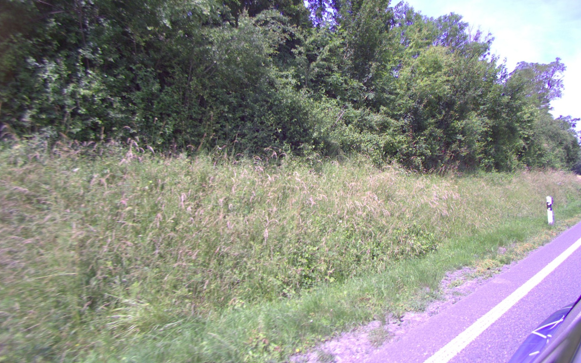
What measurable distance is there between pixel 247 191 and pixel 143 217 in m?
1.98

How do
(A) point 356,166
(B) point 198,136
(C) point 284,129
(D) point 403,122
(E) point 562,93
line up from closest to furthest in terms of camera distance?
(B) point 198,136, (C) point 284,129, (A) point 356,166, (D) point 403,122, (E) point 562,93

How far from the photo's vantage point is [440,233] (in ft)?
26.3

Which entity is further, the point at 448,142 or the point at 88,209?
the point at 448,142

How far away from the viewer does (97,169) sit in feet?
16.6

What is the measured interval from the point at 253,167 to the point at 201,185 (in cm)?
154

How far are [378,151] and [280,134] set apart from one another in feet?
13.6

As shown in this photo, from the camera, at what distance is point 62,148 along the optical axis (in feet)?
16.9

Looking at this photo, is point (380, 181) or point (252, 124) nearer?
point (252, 124)

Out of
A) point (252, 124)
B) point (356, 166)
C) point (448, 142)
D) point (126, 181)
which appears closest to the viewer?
point (126, 181)

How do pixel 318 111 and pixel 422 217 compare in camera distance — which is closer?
pixel 422 217

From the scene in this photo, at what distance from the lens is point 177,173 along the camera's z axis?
224 inches

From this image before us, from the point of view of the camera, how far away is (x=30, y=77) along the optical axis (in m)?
4.96

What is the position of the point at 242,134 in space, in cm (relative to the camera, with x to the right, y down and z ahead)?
(-118, -110, 763)

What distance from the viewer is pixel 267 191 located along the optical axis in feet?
20.4

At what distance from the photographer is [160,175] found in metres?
5.19

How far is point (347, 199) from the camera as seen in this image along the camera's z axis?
7.29 meters

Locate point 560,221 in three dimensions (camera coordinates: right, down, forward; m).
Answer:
(9.82, 1.41, 11.36)

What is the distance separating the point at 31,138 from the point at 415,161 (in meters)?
11.4

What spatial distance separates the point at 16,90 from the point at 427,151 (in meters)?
12.3

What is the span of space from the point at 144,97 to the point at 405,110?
965cm

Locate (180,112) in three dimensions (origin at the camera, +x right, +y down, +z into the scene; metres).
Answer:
(-2.34, -1.41, 6.62)

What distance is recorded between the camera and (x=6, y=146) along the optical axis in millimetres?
4724
